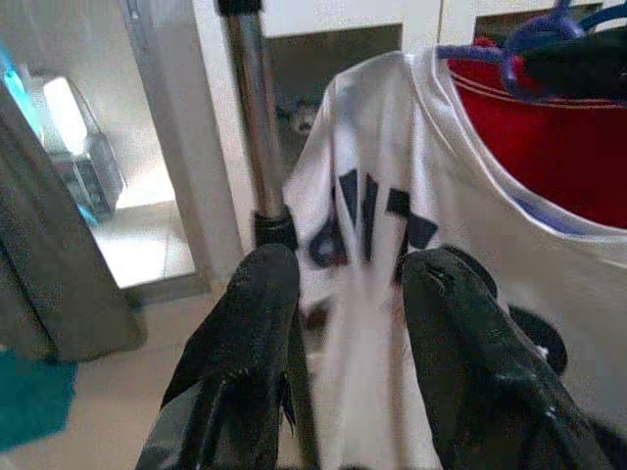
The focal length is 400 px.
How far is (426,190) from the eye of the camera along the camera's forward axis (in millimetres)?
303

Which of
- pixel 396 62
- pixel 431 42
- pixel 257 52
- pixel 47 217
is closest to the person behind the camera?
pixel 257 52

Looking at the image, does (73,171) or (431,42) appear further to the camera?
(73,171)

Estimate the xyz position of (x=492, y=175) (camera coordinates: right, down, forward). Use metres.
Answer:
(0.113, -0.038, 0.258)

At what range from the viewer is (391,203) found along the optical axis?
0.343 meters

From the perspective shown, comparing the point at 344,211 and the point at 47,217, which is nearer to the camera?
the point at 344,211

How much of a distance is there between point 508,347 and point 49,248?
1.017 m

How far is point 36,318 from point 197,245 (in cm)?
41.4

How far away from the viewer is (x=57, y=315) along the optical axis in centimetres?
95.8

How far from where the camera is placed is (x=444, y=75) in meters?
0.278

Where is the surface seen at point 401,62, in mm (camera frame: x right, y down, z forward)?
(62, -129, 295)

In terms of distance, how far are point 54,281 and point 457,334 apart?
1.054 metres

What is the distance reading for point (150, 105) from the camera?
880 mm

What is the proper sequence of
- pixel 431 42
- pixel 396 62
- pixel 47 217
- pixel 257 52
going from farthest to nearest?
pixel 47 217, pixel 431 42, pixel 396 62, pixel 257 52

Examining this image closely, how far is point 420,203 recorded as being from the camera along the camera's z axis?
12.08 inches

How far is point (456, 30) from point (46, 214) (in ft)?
2.876

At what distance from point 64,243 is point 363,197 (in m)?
0.794

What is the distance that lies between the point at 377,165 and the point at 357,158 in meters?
0.024

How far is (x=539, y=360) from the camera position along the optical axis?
0.060 m

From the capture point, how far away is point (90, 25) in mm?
854

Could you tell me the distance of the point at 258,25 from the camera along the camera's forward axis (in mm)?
220

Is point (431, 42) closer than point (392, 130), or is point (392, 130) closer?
point (392, 130)

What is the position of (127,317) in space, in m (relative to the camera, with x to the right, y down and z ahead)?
(-0.515, 0.225, 1.065)
